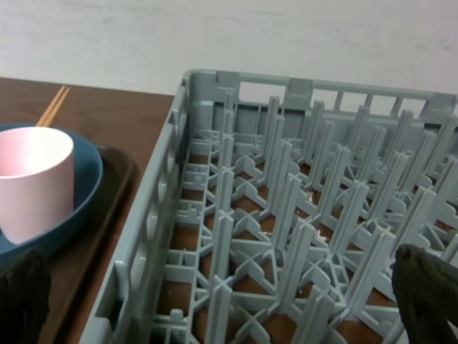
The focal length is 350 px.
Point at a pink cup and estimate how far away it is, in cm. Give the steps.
Pixel: (20, 161)
Edge pixels: (7, 130), (57, 225)
Span in pixels = √((57 - 7)² + (225 - 130)²) = 107 px
True span ≈ 9.1 cm
Depth = focal length · true span / span in pixels = 350 · 9.1 / 107 = 29.8 cm
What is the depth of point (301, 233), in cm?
22.9
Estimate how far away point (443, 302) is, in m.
0.07
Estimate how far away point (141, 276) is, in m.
0.21
